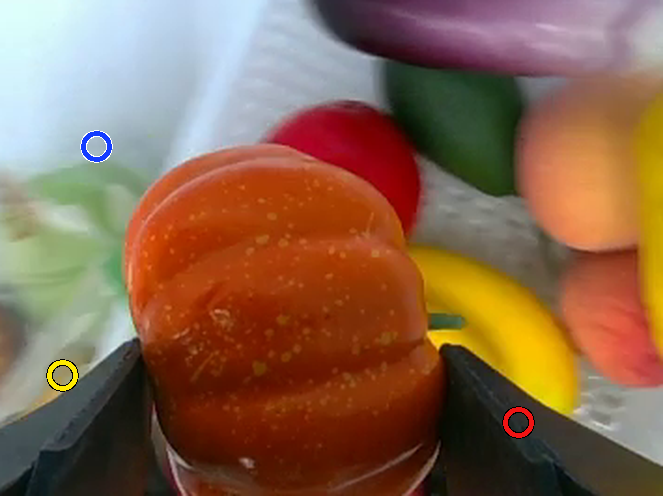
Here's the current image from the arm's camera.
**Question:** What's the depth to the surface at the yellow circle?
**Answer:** Roughly 334 mm from the viewpoint.

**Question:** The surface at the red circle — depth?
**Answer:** Looks like 99 mm.

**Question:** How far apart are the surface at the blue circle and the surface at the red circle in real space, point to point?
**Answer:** Somewhere around 408 mm.

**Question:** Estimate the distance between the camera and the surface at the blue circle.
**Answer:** Around 458 mm.

